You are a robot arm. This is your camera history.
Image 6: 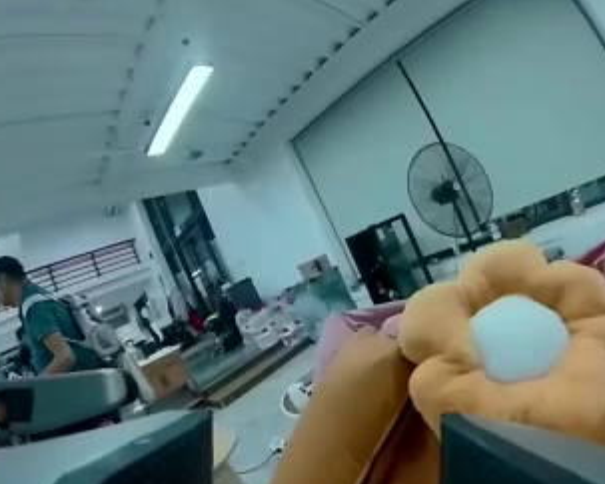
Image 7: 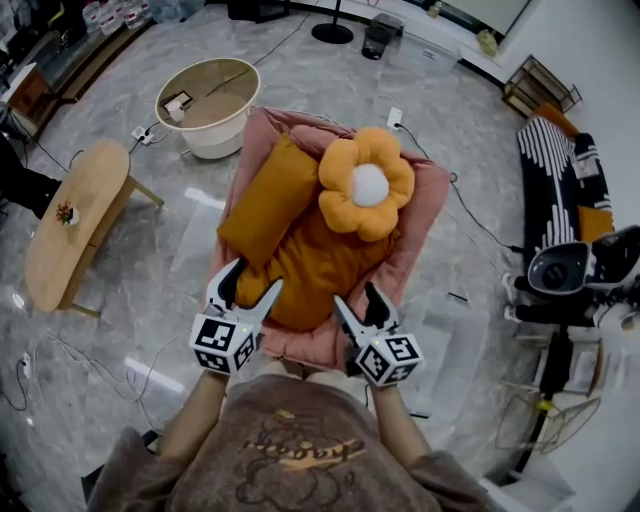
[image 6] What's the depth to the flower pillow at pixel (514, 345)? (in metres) 0.29 m
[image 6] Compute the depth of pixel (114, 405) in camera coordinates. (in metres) 0.15 m
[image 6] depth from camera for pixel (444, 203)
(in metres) 2.35 m
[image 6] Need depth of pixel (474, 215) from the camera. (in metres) 2.25 m
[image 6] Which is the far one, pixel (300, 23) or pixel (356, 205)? pixel (356, 205)
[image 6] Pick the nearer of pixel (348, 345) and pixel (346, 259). pixel (348, 345)
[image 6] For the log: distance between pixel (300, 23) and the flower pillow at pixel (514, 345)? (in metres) 3.06 m
